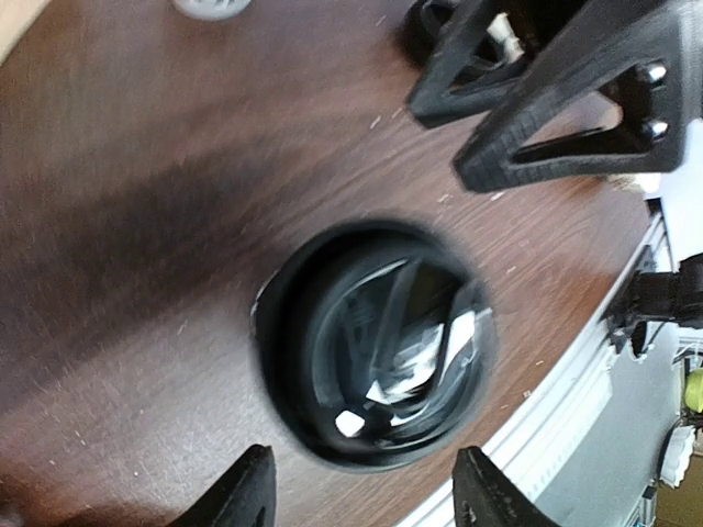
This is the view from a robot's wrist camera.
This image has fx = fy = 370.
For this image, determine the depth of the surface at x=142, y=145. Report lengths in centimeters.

around 17.7 cm

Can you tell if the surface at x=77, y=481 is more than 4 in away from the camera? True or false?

true

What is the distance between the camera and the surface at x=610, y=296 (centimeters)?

around 39.4 cm

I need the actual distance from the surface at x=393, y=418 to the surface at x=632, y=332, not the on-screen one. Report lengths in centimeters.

around 47.5 cm

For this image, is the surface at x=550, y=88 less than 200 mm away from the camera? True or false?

true

